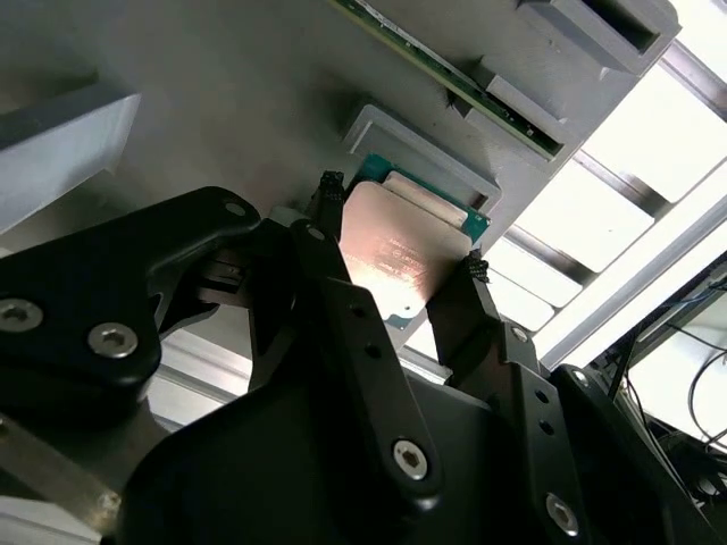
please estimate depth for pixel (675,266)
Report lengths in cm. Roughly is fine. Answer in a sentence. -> Measured from the camera, pixel (675,266) is 19 centimetres away.
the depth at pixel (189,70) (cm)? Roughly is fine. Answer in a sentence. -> The depth of pixel (189,70) is 15 centimetres.
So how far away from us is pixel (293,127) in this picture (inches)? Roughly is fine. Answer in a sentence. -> The distance from the camera to pixel (293,127) is 6 inches.
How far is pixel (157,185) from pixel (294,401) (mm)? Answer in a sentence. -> The 3D distance between pixel (157,185) and pixel (294,401) comes to 132 millimetres.
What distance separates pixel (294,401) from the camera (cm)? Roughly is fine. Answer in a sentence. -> Pixel (294,401) is at a depth of 7 centimetres.
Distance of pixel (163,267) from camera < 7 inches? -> yes
